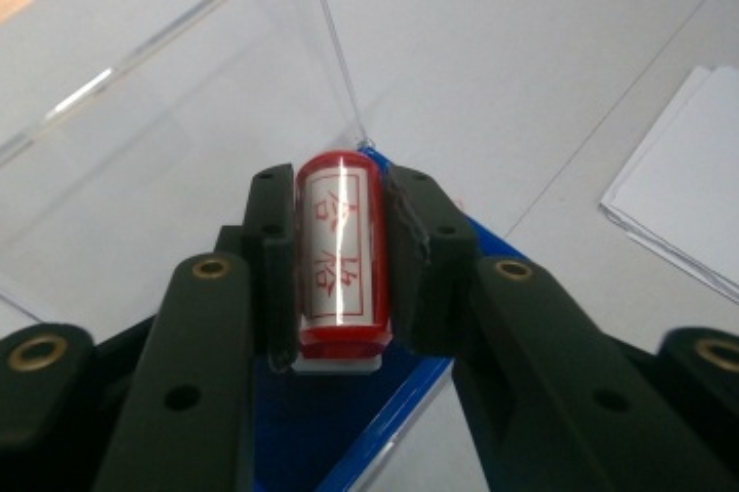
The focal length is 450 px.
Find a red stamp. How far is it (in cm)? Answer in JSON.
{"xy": [339, 263], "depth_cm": 10.0}
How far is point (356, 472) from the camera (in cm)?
14.4
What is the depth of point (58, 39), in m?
0.256
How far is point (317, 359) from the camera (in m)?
0.105
